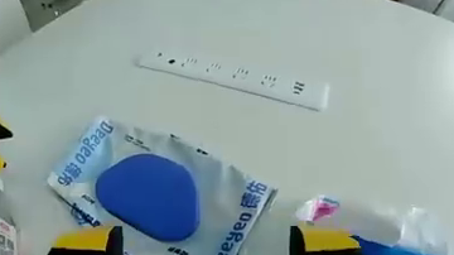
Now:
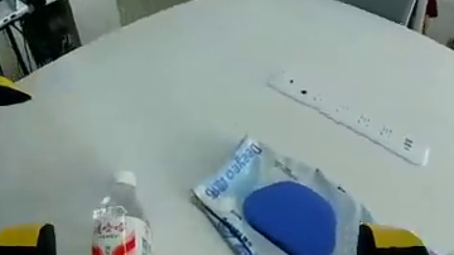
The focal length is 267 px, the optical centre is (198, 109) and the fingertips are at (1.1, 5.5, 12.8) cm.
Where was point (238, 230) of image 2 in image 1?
[89, 214]
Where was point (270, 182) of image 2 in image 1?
[121, 158]
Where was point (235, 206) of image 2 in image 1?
[87, 190]
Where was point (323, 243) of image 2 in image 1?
[182, 216]
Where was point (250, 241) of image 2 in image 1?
[102, 225]
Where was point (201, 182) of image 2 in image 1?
[53, 171]
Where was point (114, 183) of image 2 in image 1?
out of view
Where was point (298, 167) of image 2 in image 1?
[150, 137]
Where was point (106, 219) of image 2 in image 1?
out of view
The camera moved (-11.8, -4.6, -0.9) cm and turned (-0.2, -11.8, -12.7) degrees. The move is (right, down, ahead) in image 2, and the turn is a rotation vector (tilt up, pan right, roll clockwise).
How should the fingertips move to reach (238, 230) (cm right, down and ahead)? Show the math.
In image 1: (89, 214)
Lens distortion: too large to triangulate
Depth by eye: about 25.5 cm
Right of the camera: about 4.2 cm
Down from the camera: about 12.6 cm
Offset = (right, down, depth) - fingertips = (4.2, 12.6, 25.5) - (1.1, 5.5, 12.8) = (3.1, 7.1, 12.7) cm
Would the fingertips close on that exact spot? no
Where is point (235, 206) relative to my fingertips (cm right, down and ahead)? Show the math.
In image 1: (87, 190)
Lens distortion: too large to triangulate
Depth by eye: about 27.9 cm
Right of the camera: about 4.0 cm
Down from the camera: about 10.7 cm
Offset = (right, down, depth) - fingertips = (4.0, 10.7, 27.9) - (1.1, 5.5, 12.8) = (2.9, 5.2, 15.1) cm
Would the fingertips close on that exact spot? no
